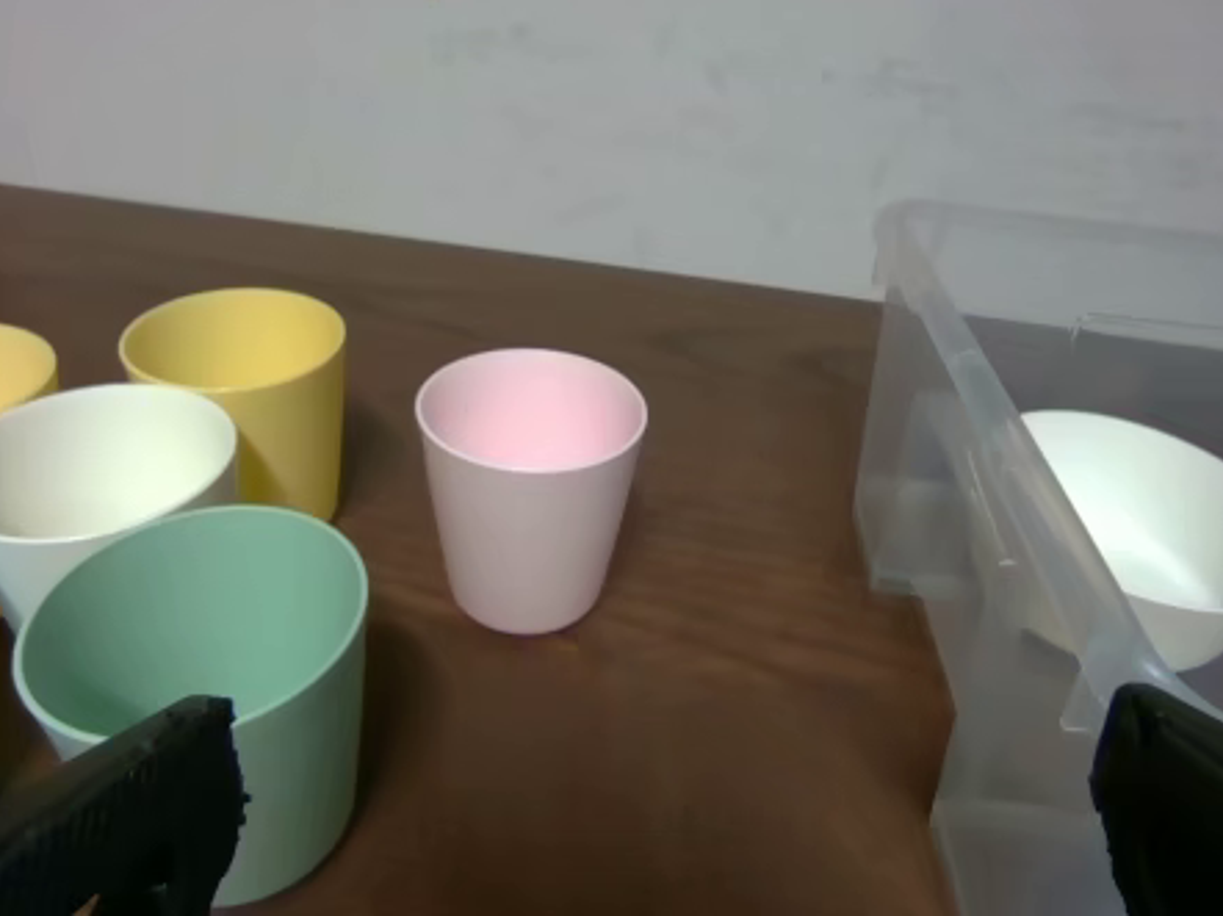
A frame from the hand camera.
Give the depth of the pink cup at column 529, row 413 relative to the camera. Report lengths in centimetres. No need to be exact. Its depth is about 34 cm.
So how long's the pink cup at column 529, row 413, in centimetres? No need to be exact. 10 cm.
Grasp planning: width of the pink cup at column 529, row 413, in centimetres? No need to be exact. Looks like 7 cm.
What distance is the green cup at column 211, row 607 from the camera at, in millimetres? Around 254 mm.
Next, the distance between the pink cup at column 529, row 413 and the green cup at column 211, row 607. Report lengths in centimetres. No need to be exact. I'd say 13 cm.
